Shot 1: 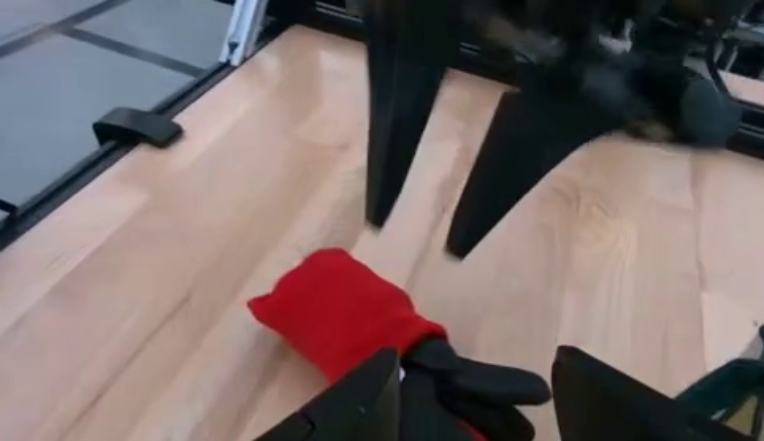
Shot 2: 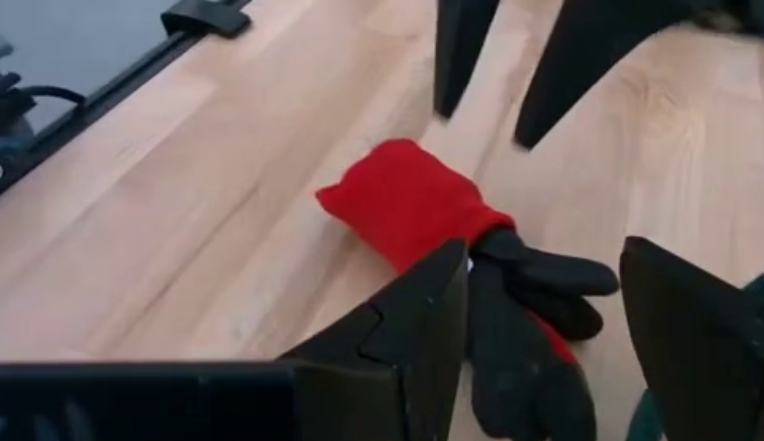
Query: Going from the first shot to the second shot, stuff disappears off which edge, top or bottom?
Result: Top.
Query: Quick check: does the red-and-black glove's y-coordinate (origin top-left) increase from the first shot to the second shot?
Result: No.
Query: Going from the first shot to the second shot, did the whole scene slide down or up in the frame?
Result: Up.
